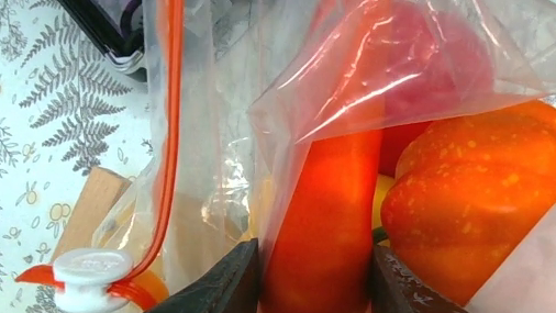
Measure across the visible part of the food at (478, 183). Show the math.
Real span ≈ 4.0 cm
Edges: (425, 131), (527, 232)
Apparent span = √((527 − 425)² + (232 − 131)²) = 144 px
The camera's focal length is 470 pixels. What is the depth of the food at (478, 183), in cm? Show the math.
Depth = focal length × real span ÷ apparent span = 470 × 4.0 ÷ 144 = 13.1 cm
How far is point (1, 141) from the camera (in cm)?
33.0
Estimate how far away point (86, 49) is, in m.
0.318
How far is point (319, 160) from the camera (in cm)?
13.2
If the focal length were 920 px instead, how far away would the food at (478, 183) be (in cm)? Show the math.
Depth = focal length × real span ÷ apparent span = 920 × 4.0 ÷ 144 = 25.6 cm
